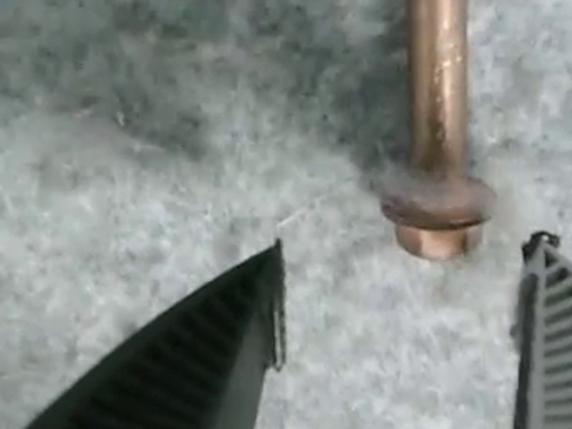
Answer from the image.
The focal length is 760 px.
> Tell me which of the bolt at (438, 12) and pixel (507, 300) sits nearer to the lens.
The bolt at (438, 12), by the look of it.
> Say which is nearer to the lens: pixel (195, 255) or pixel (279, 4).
I'd say pixel (279, 4).
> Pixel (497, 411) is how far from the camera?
Looks like 165 millimetres.
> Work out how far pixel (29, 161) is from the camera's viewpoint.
Approximately 146 millimetres.
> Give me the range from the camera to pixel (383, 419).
Its depth is about 170 millimetres.
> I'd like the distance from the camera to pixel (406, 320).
Around 155 millimetres.
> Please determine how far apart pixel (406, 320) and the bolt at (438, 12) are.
My estimate is 65 millimetres.
